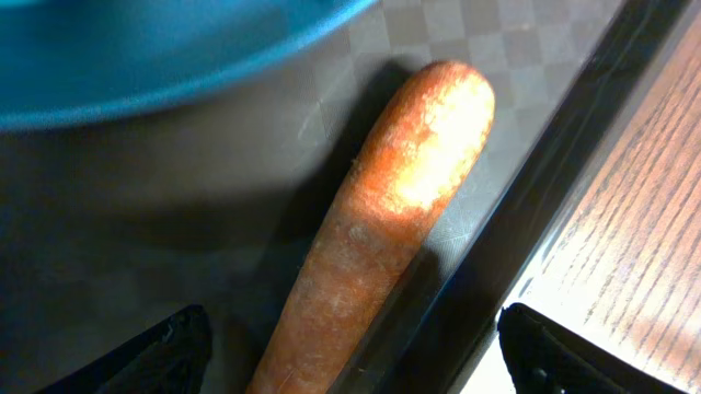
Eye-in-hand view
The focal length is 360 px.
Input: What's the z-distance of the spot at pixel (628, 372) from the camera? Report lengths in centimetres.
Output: I'd say 6.2 cm.
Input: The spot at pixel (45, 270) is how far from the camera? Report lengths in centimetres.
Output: Somewhere near 10.0 cm.
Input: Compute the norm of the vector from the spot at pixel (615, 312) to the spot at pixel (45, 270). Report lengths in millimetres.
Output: Around 184 mm.
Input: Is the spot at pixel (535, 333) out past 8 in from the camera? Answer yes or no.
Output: no
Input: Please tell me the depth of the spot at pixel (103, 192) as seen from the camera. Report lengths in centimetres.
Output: That's 10.1 cm.
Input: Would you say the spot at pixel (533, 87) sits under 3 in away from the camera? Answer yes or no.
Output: no
